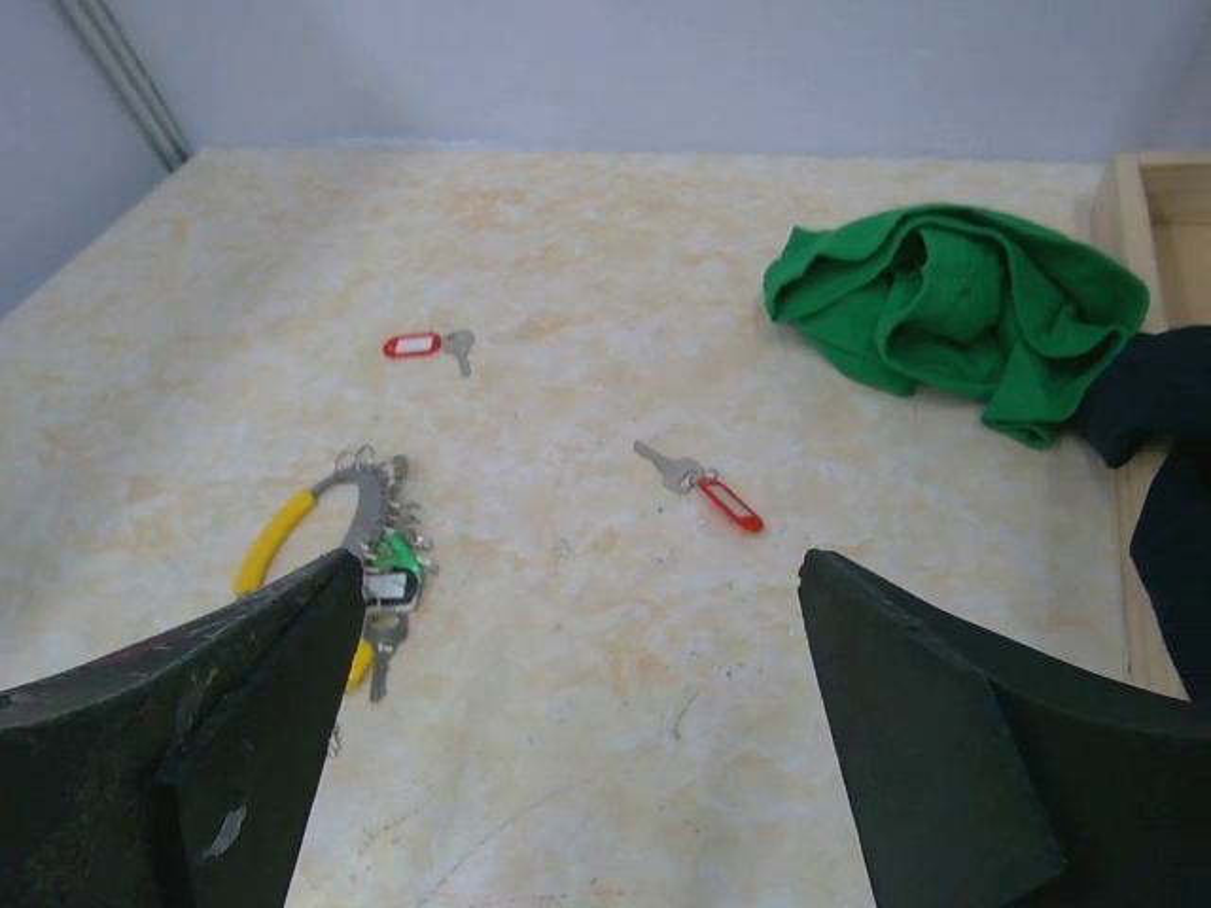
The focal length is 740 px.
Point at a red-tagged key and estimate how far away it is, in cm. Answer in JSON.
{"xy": [716, 490], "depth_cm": 43.6}
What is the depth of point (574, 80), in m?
0.68
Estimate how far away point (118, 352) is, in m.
0.65
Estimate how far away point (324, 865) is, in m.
0.35
